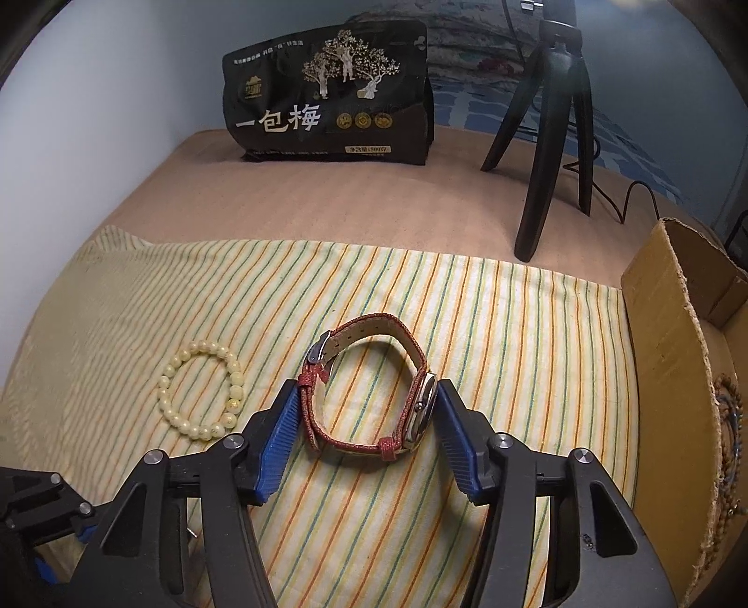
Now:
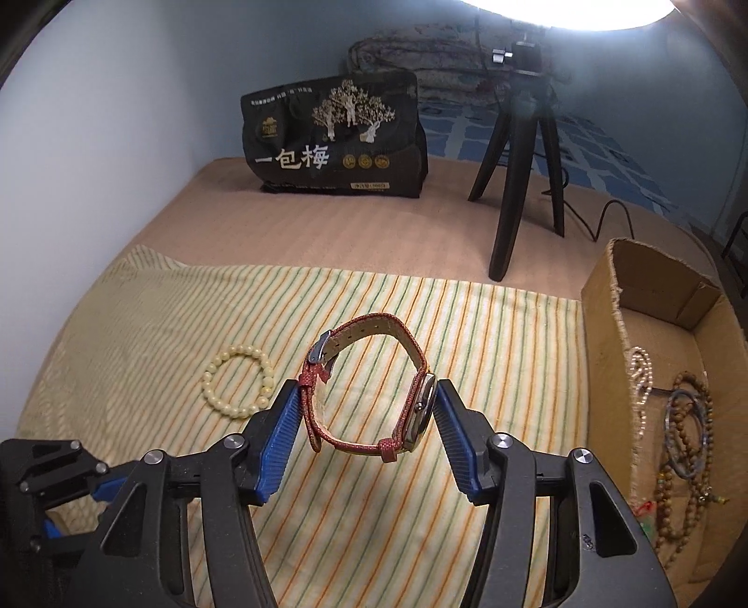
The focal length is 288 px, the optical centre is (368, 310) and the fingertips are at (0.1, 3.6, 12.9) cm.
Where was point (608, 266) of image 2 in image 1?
[667, 250]
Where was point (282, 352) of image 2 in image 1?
[255, 351]
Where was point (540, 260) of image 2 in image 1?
[571, 240]
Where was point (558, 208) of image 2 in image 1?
[586, 183]
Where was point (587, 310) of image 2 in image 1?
[632, 301]
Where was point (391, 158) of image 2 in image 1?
[394, 116]
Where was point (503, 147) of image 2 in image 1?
[524, 112]
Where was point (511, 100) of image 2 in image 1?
[542, 54]
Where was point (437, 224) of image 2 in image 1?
[449, 192]
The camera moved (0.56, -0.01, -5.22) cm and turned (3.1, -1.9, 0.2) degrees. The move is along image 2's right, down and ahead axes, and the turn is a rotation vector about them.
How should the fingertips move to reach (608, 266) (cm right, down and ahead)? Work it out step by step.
Match in image 1: (667, 250)
Lens distortion: too large to triangulate
Depth: about 13.3 cm
Right of the camera: about 15.2 cm
Down from the camera: about -2.8 cm
Offset = (right, down, depth) - fingertips = (15.2, -2.8, 13.3) - (0.1, 3.6, 12.9) = (15.1, -6.4, 0.4) cm
If I closed now, would that point be between the fingertips? no
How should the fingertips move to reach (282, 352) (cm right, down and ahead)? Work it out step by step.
Match in image 1: (255, 351)
Lens distortion: too large to triangulate
Depth: about 19.5 cm
Right of the camera: about -6.0 cm
Down from the camera: about 3.0 cm
Offset = (right, down, depth) - fingertips = (-6.0, 3.0, 19.5) - (0.1, 3.6, 12.9) = (-6.1, -0.6, 6.6) cm
If I closed now, would that point be between the fingertips? no
